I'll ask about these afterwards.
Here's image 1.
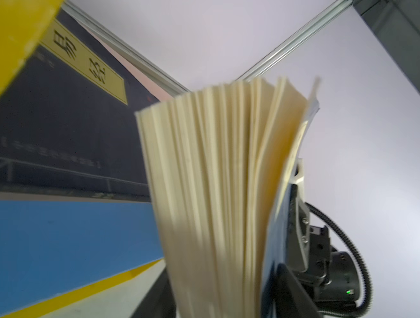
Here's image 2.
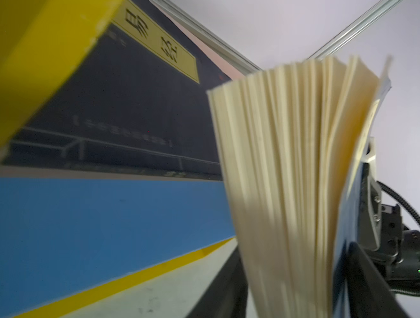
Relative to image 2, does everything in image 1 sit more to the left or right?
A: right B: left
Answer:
B
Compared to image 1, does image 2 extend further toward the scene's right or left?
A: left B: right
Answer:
A
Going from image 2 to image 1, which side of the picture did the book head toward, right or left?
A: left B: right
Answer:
A
